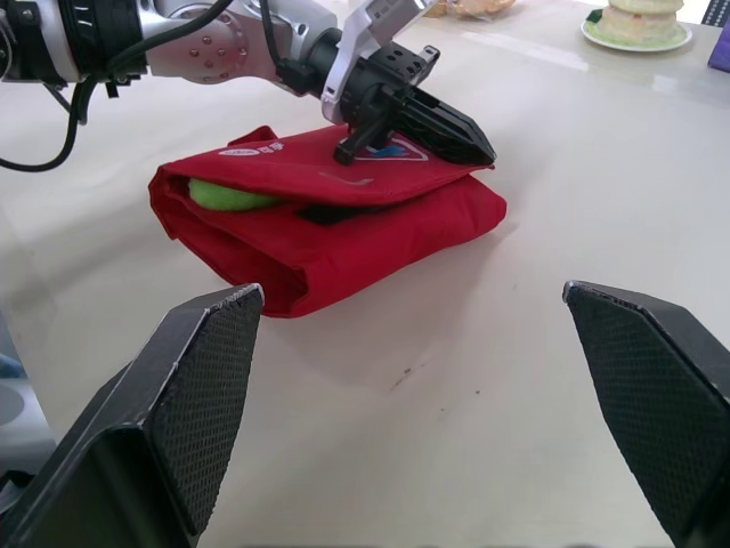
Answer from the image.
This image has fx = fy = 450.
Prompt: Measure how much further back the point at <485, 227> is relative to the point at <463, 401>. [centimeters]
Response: 7.2 cm

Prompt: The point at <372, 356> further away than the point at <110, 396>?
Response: yes

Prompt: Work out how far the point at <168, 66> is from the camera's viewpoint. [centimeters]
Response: 28.8 cm

